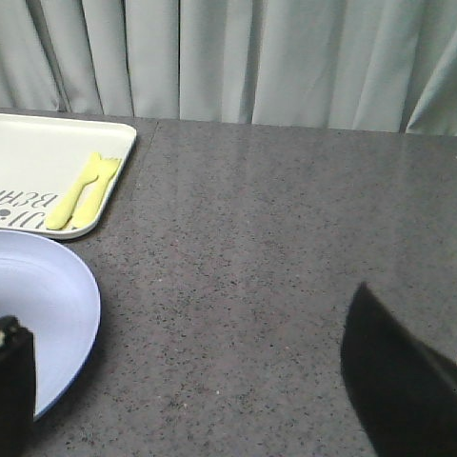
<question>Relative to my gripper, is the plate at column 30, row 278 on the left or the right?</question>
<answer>left</answer>
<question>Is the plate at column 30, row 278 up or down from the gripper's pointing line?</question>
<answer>down</answer>
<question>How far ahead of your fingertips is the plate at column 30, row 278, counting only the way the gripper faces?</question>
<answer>277 mm</answer>
